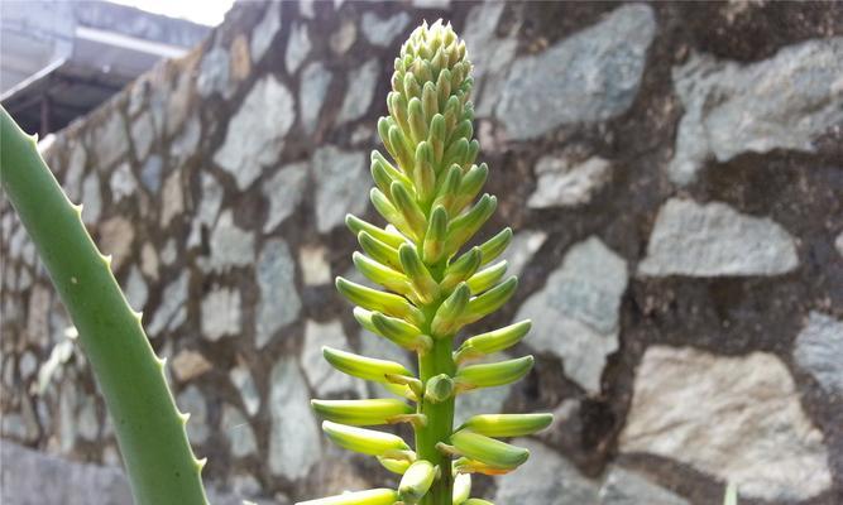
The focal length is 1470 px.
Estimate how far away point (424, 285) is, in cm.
37.2
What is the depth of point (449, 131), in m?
0.382
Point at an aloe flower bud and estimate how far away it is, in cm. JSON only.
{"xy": [362, 410], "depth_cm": 38.9}
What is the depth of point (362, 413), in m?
0.388
